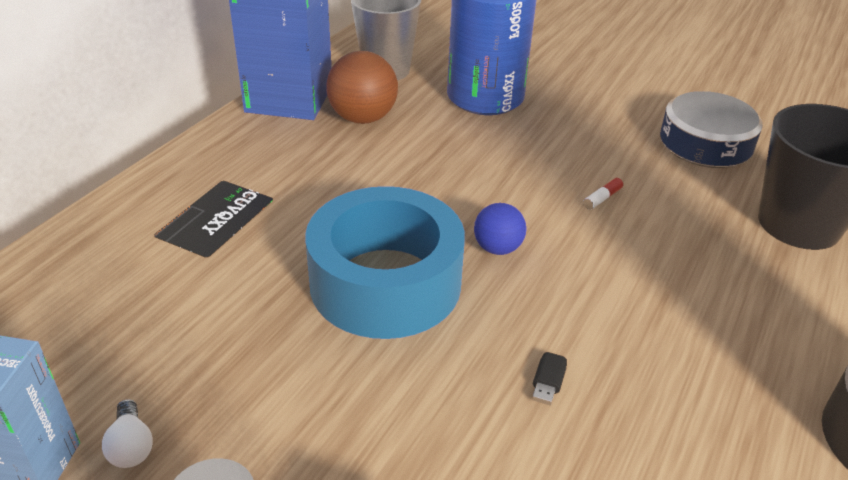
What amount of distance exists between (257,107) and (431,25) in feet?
0.882

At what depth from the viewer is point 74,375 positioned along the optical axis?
504mm

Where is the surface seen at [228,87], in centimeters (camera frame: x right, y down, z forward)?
(-22.2, -17.3, 89.4)

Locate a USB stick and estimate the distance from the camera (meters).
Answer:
(549, 377), 0.501 meters

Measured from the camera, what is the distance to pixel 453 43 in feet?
2.422

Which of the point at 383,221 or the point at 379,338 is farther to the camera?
the point at 383,221

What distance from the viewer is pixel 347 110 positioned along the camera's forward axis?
2.348 feet

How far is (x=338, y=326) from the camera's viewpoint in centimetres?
54.1

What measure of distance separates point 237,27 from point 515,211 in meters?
0.310

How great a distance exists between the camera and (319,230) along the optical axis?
0.548m

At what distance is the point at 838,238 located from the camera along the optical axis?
61.9 centimetres

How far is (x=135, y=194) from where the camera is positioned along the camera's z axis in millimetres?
654

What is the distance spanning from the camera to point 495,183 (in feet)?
2.229

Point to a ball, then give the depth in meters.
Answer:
(500,228), 0.580 meters

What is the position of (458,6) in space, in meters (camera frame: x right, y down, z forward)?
(0.031, -0.211, 0.710)

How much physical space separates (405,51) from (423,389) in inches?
16.14

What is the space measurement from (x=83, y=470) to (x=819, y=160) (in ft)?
1.726

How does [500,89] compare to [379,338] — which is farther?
[500,89]

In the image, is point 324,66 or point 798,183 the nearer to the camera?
point 798,183
